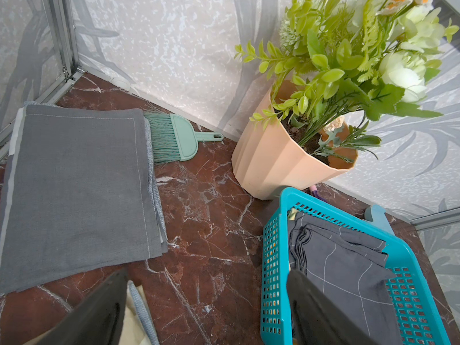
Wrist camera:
How far must the end effector move forward until its tips are level with the peach flower pot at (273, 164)?
249 mm
How far is the green hand brush from me, looking through this camera?
434 mm
How far should the hand move laterally to line up with the peach flower pot?
Right 120 mm
left or right for the green hand brush
Left
